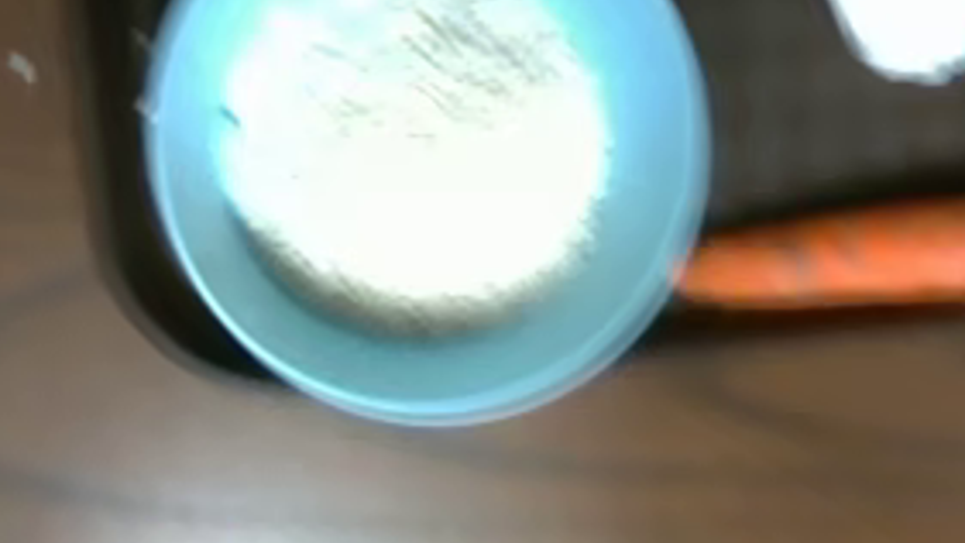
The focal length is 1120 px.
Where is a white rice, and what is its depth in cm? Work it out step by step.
Pixel: (417, 142)
Edges: (224, 149), (609, 149)
Apparent size = 609 − 224 = 385 px
Actual size ≈ 9.5 cm
Depth = focal length × actual size / apparent size = 1120 × 9.5 / 385 = 27.6 cm
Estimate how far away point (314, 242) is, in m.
0.28
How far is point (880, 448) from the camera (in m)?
0.33
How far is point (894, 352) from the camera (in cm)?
32.3
